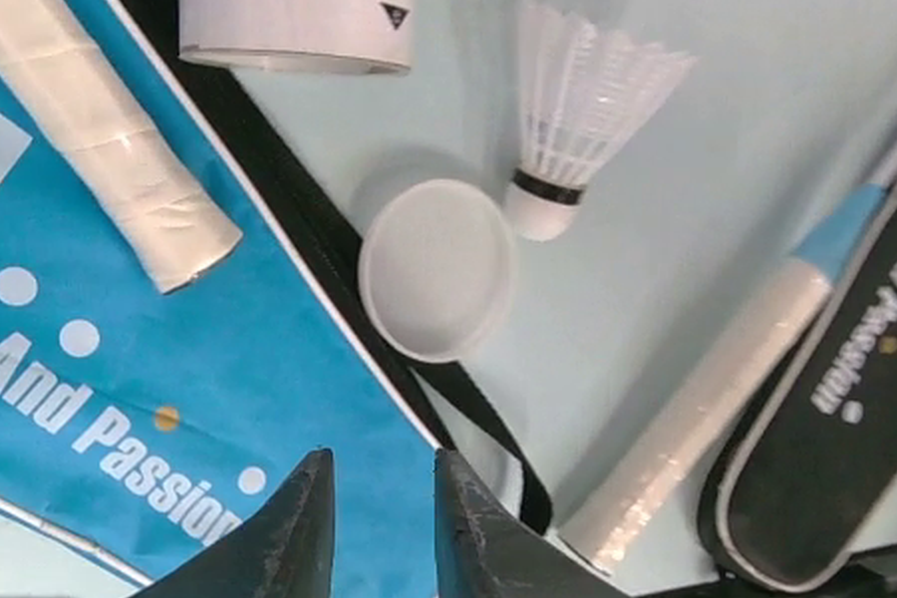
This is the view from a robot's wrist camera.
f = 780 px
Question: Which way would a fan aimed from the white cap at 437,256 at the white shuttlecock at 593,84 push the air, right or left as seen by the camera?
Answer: Right.

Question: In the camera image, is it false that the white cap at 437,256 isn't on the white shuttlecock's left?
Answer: Yes.

